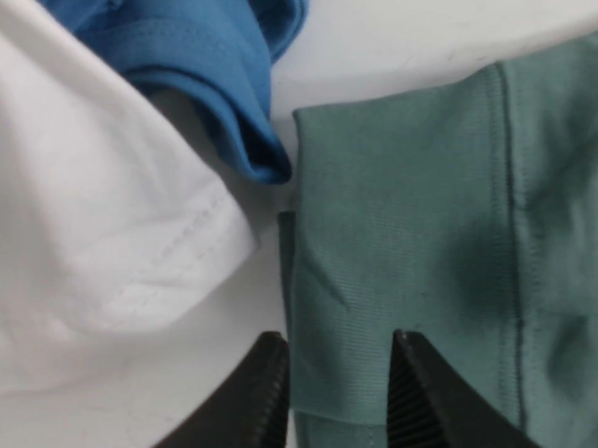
- Tell me how far into the scene the surface at <159, 382> sits, measured from the camera. Answer in a sentence.
- The surface at <159, 382> sits about 152 millimetres away.
- Find the real distance, not the image one, between the surface at <297, 215> and the surface at <381, 112>. Tell me briefly.
- About 36 millimetres, straight-line.
- Could you tell me how far apart the surface at <493, 343> and the surface at <60, 219> really are? Answer in a sentence.
- My estimate is 108 millimetres.
- Relative to the camera, is the surface at <192, 92> nearer than the surface at <381, 112>? (Y/N)
- Y
- Which has the larger distance to the camera, the surface at <297, 215> or the surface at <60, 219>? Tell me briefly.
- The surface at <297, 215>, I'd say.
